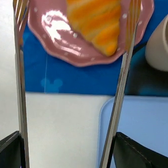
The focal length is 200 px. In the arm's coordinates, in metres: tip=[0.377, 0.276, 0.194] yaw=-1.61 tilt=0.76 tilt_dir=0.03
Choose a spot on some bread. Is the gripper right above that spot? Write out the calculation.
Bread: pixel (96, 15)
Where the gripper would land: (76, 109)
Gap right in the image ≈ 0.030 m
Gap up in the image ≈ 0.134 m
Image right, in the arm's axes = (cos(yaw), sin(yaw)) = (cos(-1.61), sin(-1.61)) = (-0.039, -0.999)
Image up, in the arm's axes = (-sin(yaw), cos(yaw)) = (0.999, -0.039)
Move = gap right · image right + gap up · image up = 0.030 · (-0.039, -0.999) + 0.134 · (0.999, -0.039) = (0.133, -0.035) m
Target = tip + move = (0.377, 0.276) + (0.133, -0.035) = (0.510, 0.241) m
Length of the move = √(0.133² + (-0.035)²) = 0.138 m
Lined up (within 0.02 m)? 0.138 ≥ 0.02, so no
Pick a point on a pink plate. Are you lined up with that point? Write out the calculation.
Pink plate: pixel (59, 32)
Where the gripper would land: (76, 109)
Gap right in the image ≈ -0.026 m
Gap up in the image ≈ 0.124 m
Image right, in the arm's axes = (cos(yaw), sin(yaw)) = (cos(-1.61), sin(-1.61)) = (-0.039, -0.999)
Image up, in the arm's axes = (-sin(yaw), cos(yaw)) = (0.999, -0.039)
Move = gap right · image right + gap up · image up = -0.026 · (-0.039, -0.999) + 0.124 · (0.999, -0.039) = (0.125, 0.021) m
Target = tip + move = (0.377, 0.276) + (0.125, 0.021) = (0.502, 0.297) m
Length of the move = √(0.125² + 0.021²) = 0.127 m
Lined up (within 0.02 m)? 0.127 ≥ 0.02, so no
